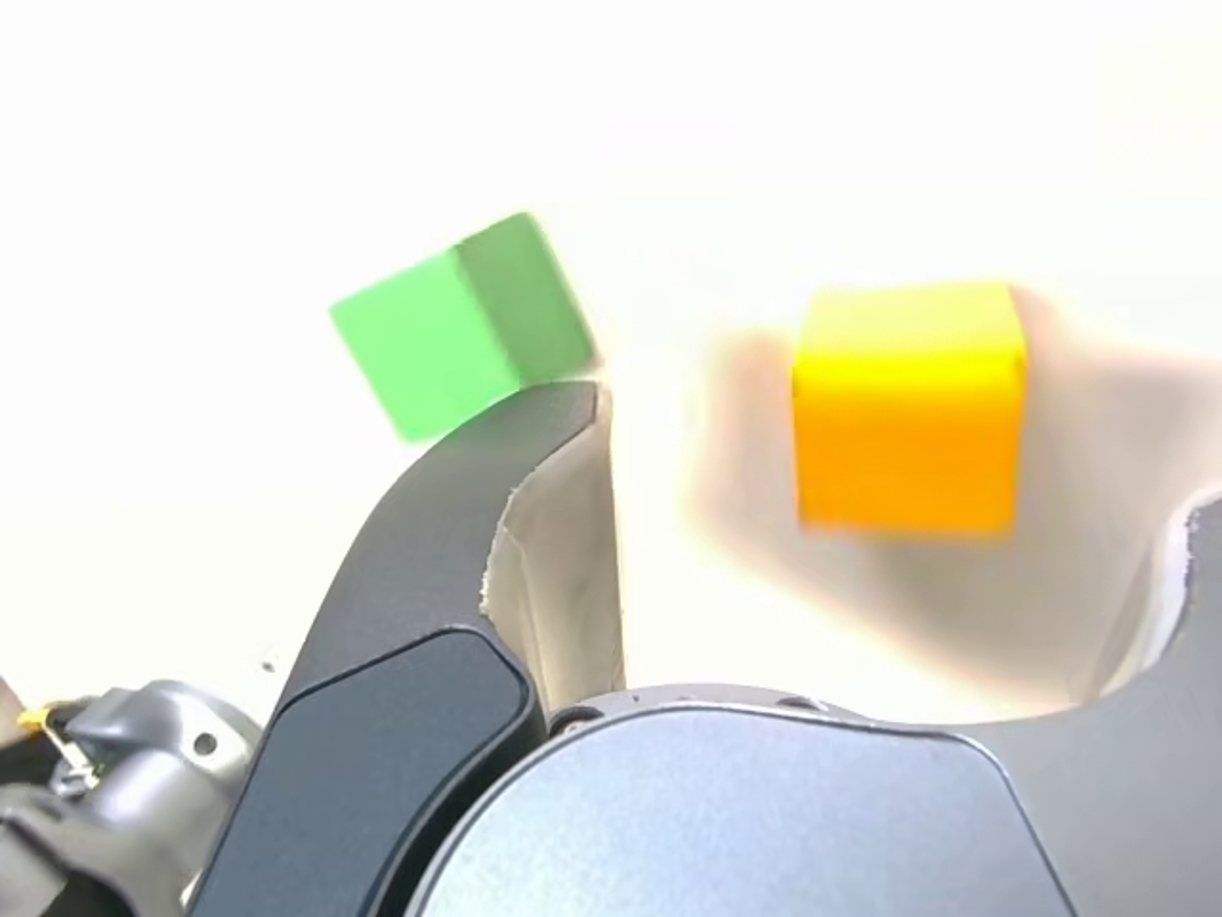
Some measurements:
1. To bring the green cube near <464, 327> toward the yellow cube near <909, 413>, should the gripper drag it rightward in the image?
Yes
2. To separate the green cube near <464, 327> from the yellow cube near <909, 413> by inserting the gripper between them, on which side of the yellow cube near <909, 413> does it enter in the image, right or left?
Left
